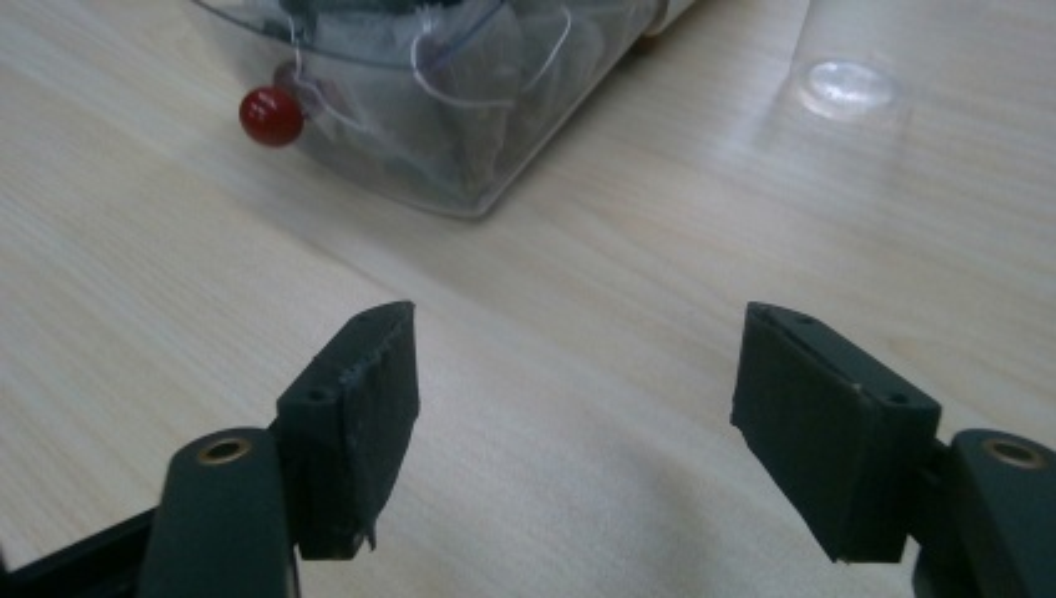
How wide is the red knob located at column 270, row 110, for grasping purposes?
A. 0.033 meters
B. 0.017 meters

B

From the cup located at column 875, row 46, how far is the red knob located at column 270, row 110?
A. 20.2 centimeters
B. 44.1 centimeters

A

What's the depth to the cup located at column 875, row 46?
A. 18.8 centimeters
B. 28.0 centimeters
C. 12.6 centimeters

A

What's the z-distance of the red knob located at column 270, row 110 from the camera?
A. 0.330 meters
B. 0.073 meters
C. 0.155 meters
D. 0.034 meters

C

